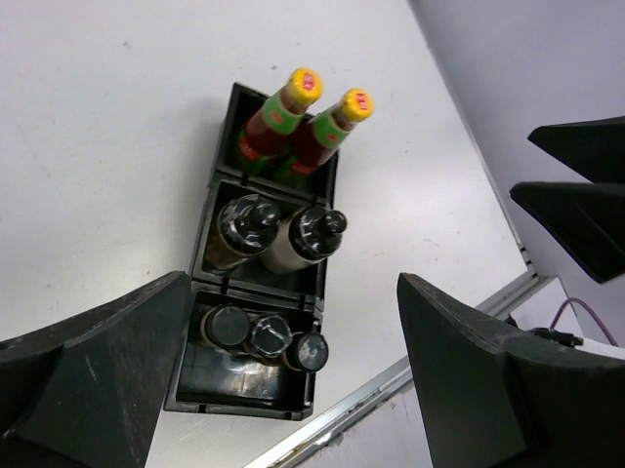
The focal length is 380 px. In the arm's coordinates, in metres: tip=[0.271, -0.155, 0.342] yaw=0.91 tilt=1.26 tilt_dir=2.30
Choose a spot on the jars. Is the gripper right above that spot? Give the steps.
Jars: at (269, 336)
Where the gripper would land: (158, 335)
Offset right in the picture ~ 0.086 m
Offset up in the picture ~ -0.004 m
Picture right, in the arm's axes = (cos(yaw), sin(yaw)) = (cos(0.91), sin(0.91)) = (0.614, 0.790)
Picture up, in the arm's axes = (-sin(yaw), cos(yaw)) = (-0.790, 0.614)
Move = offset right * picture right + offset up * picture up = 0.086 * (0.614, 0.790) + (-0.004) * (-0.790, 0.614) = (0.056, 0.065) m
Target = tip + move = (0.271, -0.155) + (0.056, 0.065) = (0.327, -0.090) m
Length of the move = sqrt(0.056**2 + 0.065**2) = 0.086 m
Lined up (within 0.02 m)? 0.086 >= 0.02, so no
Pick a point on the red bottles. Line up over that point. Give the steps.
Red bottles: at (305, 126)
Where the gripper would land: (158, 335)
Offset right in the picture ~ 0.112 m
Offset up in the picture ~ 0.228 m
Picture right, in the arm's axes = (cos(yaw), sin(yaw)) = (cos(0.91), sin(0.91)) = (0.614, 0.790)
Picture up, in the arm's axes = (-sin(yaw), cos(yaw)) = (-0.790, 0.614)
Move = offset right * picture right + offset up * picture up = 0.112 * (0.614, 0.790) + 0.228 * (-0.790, 0.614) = (-0.111, 0.228) m
Target = tip + move = (0.271, -0.155) + (-0.111, 0.228) = (0.160, 0.073) m
Length of the move = sqrt((-0.111)**2 + 0.228**2) = 0.254 m
Lined up to begin with (within 0.02 m)? 0.254 >= 0.02, so no
